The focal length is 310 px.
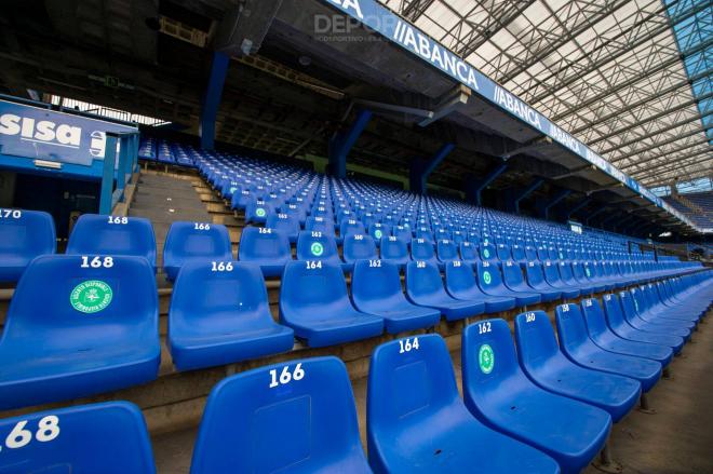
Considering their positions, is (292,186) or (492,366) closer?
(492,366)

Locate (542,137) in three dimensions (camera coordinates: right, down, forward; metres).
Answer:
(5.79, -3.09, 9.69)

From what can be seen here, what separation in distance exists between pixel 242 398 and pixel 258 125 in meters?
13.8

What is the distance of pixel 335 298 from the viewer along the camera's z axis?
1977 mm

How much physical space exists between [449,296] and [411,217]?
146 inches

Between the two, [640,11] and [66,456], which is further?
[640,11]

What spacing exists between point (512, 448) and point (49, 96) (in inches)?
607

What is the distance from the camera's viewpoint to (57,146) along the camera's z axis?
9.62 ft

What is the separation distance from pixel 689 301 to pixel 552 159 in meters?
8.78

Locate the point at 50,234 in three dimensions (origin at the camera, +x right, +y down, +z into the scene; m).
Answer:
(-1.77, -0.01, 1.80)

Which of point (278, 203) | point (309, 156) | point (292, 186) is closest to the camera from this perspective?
point (278, 203)

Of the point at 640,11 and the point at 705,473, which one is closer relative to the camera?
the point at 705,473

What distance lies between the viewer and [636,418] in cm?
173

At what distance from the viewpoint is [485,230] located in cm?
704

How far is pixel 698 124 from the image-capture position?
16438 mm

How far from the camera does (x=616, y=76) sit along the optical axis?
13.6 m

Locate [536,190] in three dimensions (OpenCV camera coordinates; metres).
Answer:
(11.05, -2.85, 19.14)

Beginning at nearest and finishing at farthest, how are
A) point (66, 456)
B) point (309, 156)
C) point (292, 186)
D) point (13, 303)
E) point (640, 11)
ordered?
point (66, 456), point (13, 303), point (292, 186), point (640, 11), point (309, 156)

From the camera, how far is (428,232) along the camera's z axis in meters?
4.80

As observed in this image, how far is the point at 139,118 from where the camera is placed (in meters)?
13.3

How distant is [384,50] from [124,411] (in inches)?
282

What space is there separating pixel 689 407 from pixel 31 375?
10.2ft

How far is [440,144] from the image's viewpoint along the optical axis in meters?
13.7
